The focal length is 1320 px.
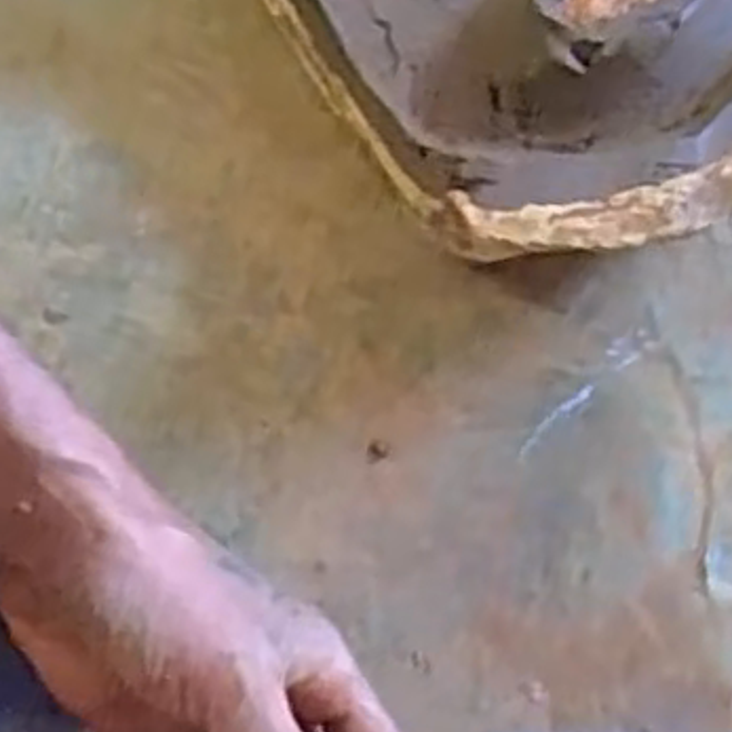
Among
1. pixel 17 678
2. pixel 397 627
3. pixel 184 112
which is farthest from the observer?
pixel 184 112

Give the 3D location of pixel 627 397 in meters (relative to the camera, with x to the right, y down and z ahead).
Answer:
(0.099, 0.012, 0.494)

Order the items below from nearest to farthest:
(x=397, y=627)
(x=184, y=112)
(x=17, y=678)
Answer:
(x=17, y=678) < (x=397, y=627) < (x=184, y=112)

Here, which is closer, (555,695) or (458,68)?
(555,695)

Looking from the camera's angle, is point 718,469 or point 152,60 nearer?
point 718,469

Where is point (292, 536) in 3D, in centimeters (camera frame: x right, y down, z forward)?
(-2.7, 6.2, 48.3)

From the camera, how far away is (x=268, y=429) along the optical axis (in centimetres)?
50.4

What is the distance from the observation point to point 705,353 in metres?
0.49

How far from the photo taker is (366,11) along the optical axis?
1.731 feet

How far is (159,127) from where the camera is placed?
21.99 inches

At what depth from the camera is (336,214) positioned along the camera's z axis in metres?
0.53

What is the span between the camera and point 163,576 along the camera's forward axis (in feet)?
1.22

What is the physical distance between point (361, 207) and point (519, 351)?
87mm

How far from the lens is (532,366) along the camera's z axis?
503 mm

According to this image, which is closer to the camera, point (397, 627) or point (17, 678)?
point (17, 678)

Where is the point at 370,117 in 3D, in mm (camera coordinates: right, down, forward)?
(2, -97, 514)

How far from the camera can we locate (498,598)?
0.47m

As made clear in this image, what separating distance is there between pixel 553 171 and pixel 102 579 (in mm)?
216

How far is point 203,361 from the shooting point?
51.9cm

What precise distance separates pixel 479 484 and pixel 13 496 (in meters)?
0.18

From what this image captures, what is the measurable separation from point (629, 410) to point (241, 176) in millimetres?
185

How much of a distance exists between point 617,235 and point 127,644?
21.4 centimetres

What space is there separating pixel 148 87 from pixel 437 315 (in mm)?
164
